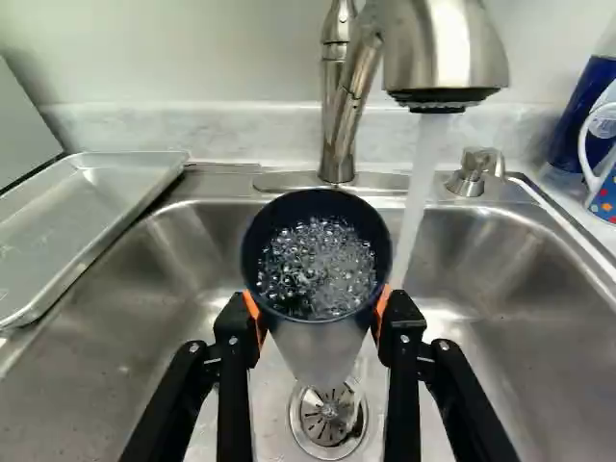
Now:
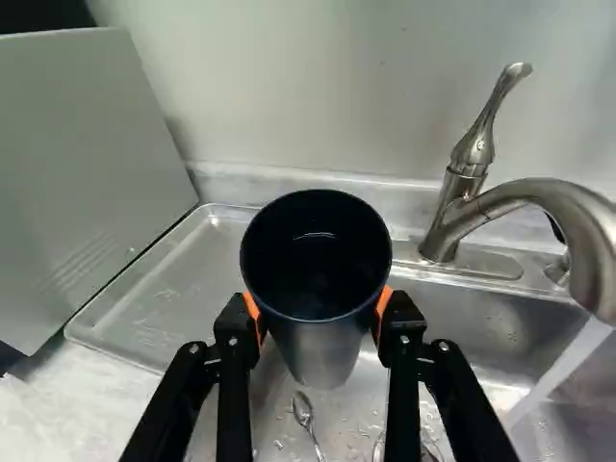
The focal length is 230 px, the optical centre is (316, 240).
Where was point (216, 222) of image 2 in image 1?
[90, 175]
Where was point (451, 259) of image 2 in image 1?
[351, 179]
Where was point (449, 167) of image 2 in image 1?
[324, 58]
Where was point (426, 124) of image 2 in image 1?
[309, 27]
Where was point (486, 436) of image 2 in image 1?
on the gripper
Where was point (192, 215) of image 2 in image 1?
[55, 166]
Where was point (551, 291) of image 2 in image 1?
[455, 200]
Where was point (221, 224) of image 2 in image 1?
[98, 177]
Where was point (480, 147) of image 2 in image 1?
[343, 19]
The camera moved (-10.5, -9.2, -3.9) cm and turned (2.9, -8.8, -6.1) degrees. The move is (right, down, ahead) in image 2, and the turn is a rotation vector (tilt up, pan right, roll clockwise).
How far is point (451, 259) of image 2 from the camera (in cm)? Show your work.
In image 1: (351, 179)
Lens distortion: small
With the camera's turn undone = (351, 179) rotated by (-2.9, 8.8, 6.1) degrees = (394, 195)
Disparity in y = 195 - 259 = -64 px
Pixels from centre = 195 - 240 = -45 px
Depth = (focal length * move down - pixels from centre * move ahead) / disparity = (230 * (-9.2) - (-45) * (-3.9)) / (-64) = (-2116 - 175.5) / (-64) = -2291.5 / (-64) = 35.8 cm
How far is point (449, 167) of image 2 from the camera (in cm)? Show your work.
In image 1: (324, 58)
Lens distortion: small
With the camera's turn undone = (324, 58) rotated by (-2.9, 8.8, 6.1) degrees = (377, 76)
Disparity in y = 76 - 167 = -91 px
Pixels from centre = 76 - 240 = -164 px
Depth = (focal length * move down - pixels from centre * move ahead) / disparity = (230 * (-9.2) - (-164) * (-3.9)) / (-91) = (-2116 - 639.6) / (-91) = -2755.6 / (-91) = 30.3 cm
